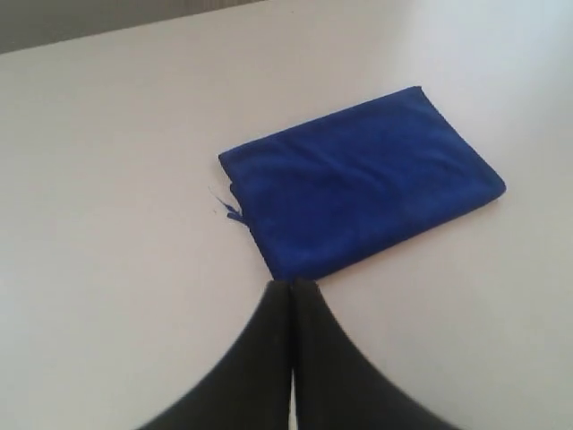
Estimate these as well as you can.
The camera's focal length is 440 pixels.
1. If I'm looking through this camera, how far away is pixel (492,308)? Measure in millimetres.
448 millimetres.
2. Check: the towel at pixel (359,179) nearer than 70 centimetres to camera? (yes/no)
Yes.
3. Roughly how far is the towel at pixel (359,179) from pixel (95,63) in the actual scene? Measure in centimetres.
39.6 centimetres.
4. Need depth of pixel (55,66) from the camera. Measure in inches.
23.7 inches.
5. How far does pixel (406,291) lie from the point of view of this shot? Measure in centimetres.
45.3 centimetres.
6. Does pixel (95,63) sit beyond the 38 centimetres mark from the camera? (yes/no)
Yes.
